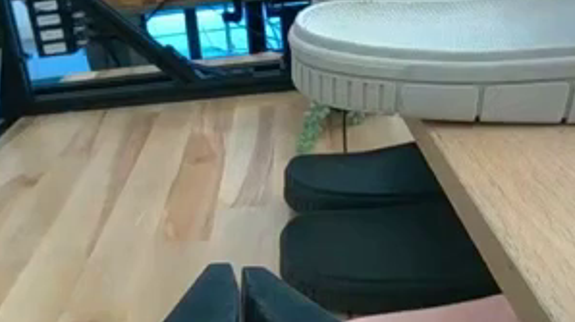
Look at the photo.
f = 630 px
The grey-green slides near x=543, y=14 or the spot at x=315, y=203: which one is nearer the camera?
grey-green slides near x=543, y=14
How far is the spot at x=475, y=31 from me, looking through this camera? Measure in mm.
229
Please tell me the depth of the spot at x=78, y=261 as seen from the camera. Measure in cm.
43.2
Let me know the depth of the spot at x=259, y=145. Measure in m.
0.607
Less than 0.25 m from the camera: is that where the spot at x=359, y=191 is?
No.
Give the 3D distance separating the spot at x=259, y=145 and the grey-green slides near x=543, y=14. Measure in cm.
38.3
